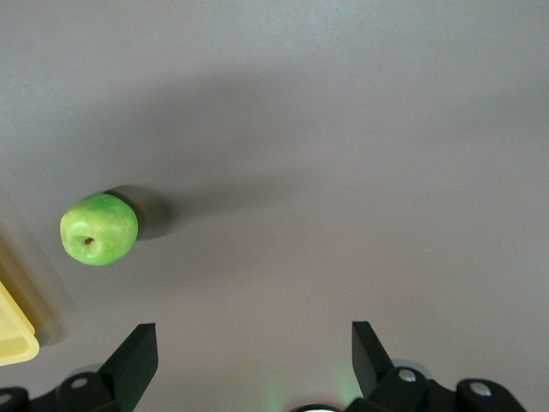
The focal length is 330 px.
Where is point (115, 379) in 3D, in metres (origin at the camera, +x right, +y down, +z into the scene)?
(-0.055, 0.059, 0.113)

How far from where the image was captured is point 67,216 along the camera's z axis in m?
0.365

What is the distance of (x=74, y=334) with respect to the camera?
1.698 ft

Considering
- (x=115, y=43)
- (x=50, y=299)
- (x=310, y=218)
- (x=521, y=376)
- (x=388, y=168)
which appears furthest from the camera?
(x=521, y=376)

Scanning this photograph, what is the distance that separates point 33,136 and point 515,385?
0.857m

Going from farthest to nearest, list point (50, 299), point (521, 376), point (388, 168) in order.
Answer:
point (521, 376) > point (50, 299) > point (388, 168)

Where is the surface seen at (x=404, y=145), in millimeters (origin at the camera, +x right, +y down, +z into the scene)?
(154, -75, 399)

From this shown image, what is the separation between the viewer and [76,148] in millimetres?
390

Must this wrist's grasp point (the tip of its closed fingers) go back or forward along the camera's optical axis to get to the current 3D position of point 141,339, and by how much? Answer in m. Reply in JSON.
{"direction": "back", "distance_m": 0.031}

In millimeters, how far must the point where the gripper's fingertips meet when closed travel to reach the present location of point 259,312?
359

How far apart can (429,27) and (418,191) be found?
188 millimetres

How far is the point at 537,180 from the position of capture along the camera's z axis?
424 mm

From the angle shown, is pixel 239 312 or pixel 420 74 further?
pixel 239 312

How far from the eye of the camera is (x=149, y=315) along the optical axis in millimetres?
504

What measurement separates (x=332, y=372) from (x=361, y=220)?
0.299 meters

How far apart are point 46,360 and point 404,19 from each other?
0.708 metres

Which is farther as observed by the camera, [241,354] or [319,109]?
[241,354]

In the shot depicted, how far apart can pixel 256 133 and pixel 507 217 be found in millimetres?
356

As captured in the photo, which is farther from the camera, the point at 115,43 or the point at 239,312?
the point at 239,312

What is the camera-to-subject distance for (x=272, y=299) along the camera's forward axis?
0.497 metres

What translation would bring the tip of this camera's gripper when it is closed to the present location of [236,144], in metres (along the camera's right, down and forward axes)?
(-0.037, -0.134, 0.230)

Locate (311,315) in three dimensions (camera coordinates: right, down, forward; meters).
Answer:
(0.055, 0.167, 0.513)

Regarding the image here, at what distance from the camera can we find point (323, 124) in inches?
15.18

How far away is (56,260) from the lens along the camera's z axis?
45.7cm

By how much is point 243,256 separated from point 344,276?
150 mm

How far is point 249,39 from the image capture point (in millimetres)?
345

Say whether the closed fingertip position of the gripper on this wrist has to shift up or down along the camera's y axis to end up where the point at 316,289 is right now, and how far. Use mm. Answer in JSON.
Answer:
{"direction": "down", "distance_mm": 62}
